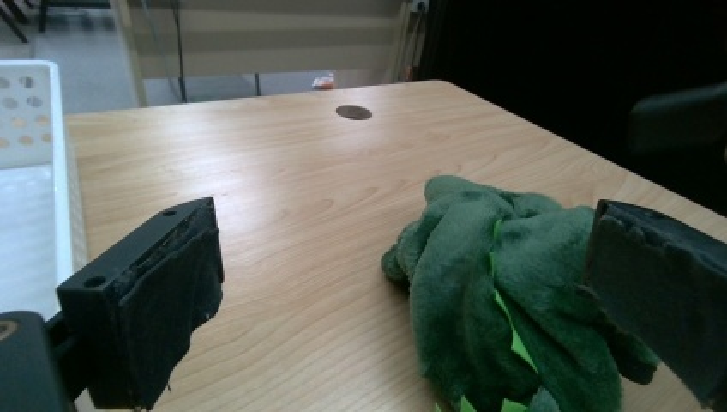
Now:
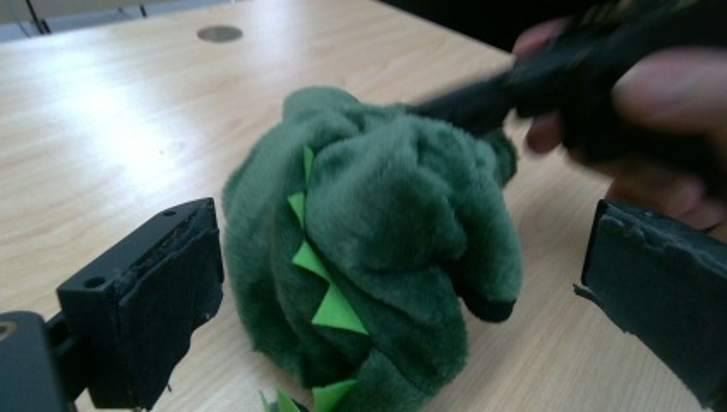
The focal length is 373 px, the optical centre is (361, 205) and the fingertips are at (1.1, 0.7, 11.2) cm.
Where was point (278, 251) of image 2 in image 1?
[473, 292]
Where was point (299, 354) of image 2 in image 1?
[466, 383]
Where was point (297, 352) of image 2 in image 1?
[465, 382]
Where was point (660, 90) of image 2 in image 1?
out of view
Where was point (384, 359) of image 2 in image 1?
[550, 397]
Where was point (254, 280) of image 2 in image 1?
[440, 314]
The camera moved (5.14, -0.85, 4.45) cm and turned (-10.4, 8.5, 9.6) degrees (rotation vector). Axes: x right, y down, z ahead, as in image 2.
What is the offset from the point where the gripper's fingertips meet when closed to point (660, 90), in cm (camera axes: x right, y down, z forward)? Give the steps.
In image 1: out of view, so can't triangulate
Depth by eye ≈ 11.4 cm
Right of the camera ≈ 9.3 cm
Down from the camera ≈ -3.6 cm
Offset = (right, down, depth) - fingertips = (9.3, -3.6, 11.4) - (1.1, 0.7, 11.2) = (8.2, -4.3, 0.2) cm
Between the fingers? no
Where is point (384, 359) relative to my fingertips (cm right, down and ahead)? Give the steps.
In image 1: (550, 397)
Lens distortion: small
With the camera's turn undone = (550, 397) rotated by (10.4, -8.5, -9.6) degrees = (496, 284)
Parallax in x = 496 - 384 = 112 px
Pixels from centre = 496 - 361 = 135 px
Depth = (focal length * move right - pixels from centre * move ahead) / parallax = (373 * 5.14 - 135 * 4.45) / 112 = (1917.22 - 600.75) / 112 = 1316.47 / 112 = 11.8 cm
Right of the camera = (x - centre x) * depth / focal length = (384 - 361) * 11.8 / 373 = 0.7 cm
Down from the camera = (y - centre y) * depth / focal length = (359 - 205) * 11.8 / 373 = 4.9 cm
Offset = (right, down, depth) - fingertips = (0.7, 4.9, 11.8) - (1.1, 0.7, 11.2) = (-0.4, 4.2, 0.6) cm
Between the fingers? no
